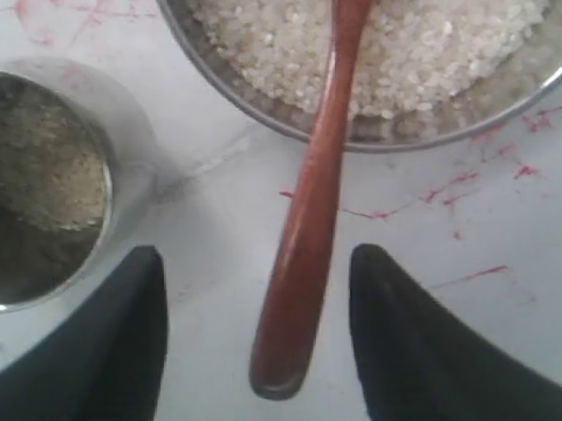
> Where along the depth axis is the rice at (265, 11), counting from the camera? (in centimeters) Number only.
17.4
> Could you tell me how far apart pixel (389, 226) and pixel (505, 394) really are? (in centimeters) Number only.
16.5
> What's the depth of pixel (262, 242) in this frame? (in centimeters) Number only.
23.4
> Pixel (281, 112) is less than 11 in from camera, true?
Yes.
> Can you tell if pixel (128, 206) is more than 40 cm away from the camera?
No.
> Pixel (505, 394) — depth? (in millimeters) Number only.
72
